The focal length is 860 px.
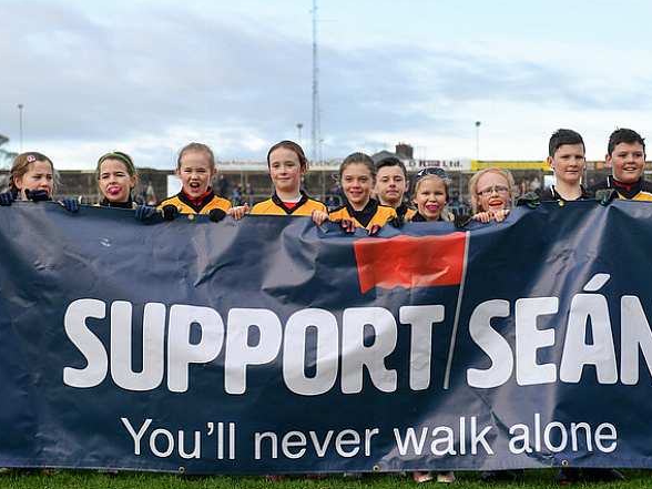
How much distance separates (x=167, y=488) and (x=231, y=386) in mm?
627

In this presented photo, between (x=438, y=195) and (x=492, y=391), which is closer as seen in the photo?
(x=492, y=391)

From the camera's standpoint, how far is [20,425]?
4880 mm

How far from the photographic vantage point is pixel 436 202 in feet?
19.4

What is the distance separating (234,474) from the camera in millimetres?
4759

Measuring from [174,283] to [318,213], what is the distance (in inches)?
35.8

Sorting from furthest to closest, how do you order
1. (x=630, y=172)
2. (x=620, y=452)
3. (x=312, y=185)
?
1. (x=312, y=185)
2. (x=630, y=172)
3. (x=620, y=452)

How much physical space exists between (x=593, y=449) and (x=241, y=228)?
2.31 metres

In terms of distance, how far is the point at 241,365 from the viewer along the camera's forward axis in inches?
190

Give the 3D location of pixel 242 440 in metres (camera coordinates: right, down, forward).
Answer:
(-0.46, 1.08, 4.78)

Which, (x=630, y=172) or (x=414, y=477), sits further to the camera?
(x=630, y=172)

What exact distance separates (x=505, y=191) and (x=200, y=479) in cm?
255

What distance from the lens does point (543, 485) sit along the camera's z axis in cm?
468

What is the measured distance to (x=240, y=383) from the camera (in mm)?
4817

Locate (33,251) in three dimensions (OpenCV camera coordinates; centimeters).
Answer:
(-166, 4, 500)

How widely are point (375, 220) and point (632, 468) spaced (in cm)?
219

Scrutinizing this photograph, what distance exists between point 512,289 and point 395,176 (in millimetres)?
1657

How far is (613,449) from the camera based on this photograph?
15.2 ft

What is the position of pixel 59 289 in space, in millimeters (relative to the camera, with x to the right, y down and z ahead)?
(-1508, 257, 4962)

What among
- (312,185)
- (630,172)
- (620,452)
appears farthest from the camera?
(312,185)

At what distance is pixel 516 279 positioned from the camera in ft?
15.7

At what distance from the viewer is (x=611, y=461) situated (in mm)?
4623
